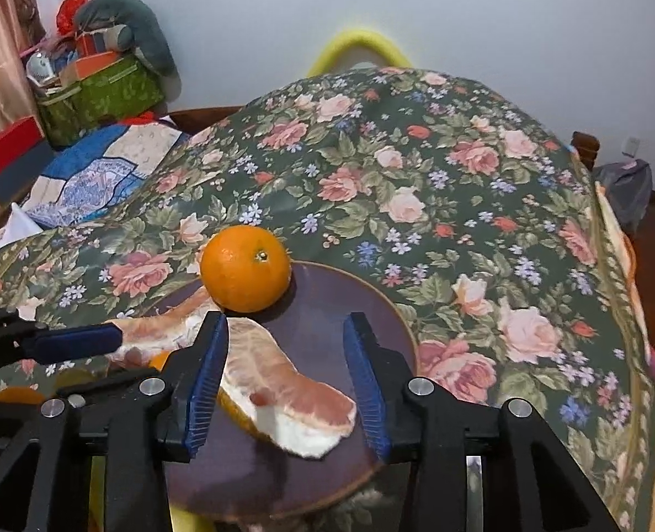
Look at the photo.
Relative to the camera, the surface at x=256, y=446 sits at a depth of 16.5 cm.
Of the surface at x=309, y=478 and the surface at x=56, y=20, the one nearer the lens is the surface at x=309, y=478.
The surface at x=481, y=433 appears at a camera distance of 6.9 cm.
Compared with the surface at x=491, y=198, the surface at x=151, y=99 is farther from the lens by 103.0 cm.
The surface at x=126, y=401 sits 6.7 cm from the camera.
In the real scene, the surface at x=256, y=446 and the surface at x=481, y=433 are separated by 13.5 cm, point to point.
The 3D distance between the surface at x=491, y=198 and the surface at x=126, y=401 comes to 34.7 cm.
